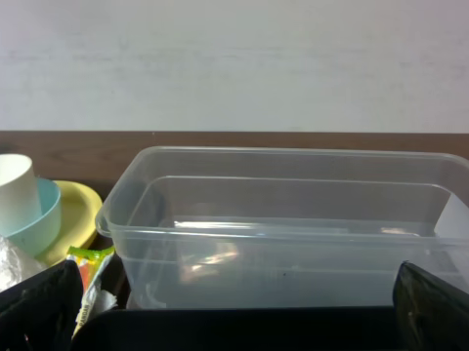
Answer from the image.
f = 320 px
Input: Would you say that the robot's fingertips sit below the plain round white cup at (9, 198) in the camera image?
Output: Yes.
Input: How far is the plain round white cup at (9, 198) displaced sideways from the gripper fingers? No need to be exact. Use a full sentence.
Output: The lateral move that lines the hand up with the plain round white cup at (9, 198) is 21 centimeters to the left.
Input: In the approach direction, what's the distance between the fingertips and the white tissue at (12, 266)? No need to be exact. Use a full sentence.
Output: The forward offset of the white tissue at (12, 266) from the gripper's fingertips along the tool axis is 12 centimeters.
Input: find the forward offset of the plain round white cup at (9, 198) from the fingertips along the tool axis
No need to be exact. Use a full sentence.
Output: Measured along the approach axis, the fingertips are short of the plain round white cup at (9, 198) by 18 centimeters.
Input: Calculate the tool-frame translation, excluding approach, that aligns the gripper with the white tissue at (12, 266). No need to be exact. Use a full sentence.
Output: Aligning the claw with the white tissue at (12, 266) in the end effector's frame takes 18 centimeters to the left and 10 centimeters down.
